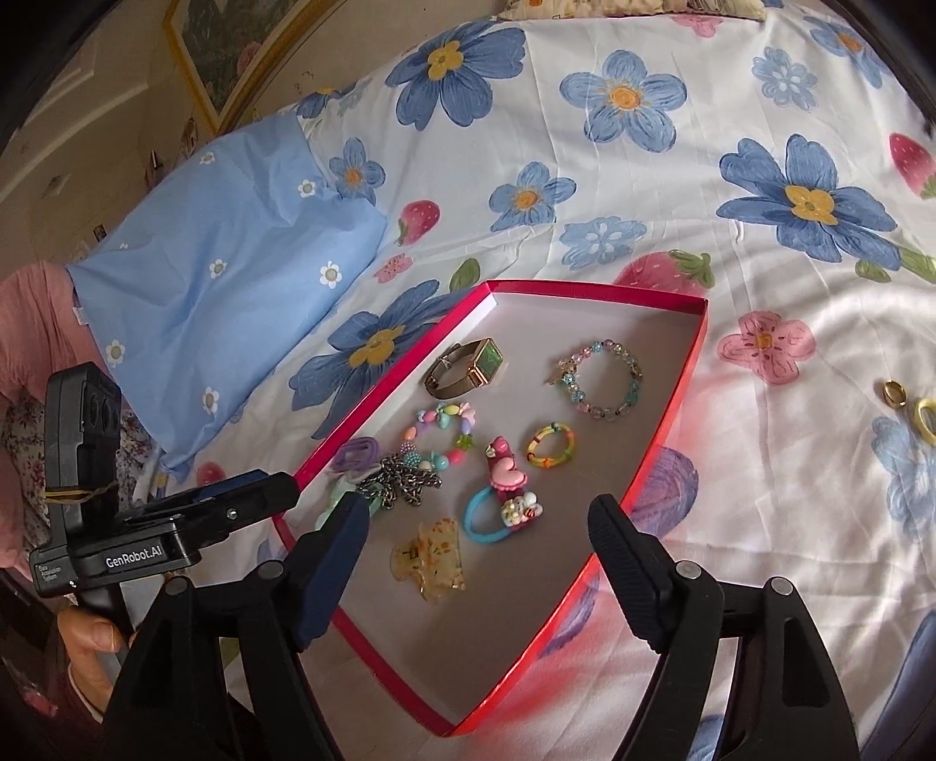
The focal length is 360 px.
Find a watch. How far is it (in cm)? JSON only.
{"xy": [485, 355], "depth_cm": 27.2}
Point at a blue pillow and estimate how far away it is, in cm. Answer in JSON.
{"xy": [232, 260], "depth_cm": 62.2}
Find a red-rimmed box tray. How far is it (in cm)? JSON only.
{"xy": [450, 656], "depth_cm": 14.2}
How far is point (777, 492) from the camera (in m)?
0.132
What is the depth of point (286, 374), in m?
0.504
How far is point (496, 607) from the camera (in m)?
0.154
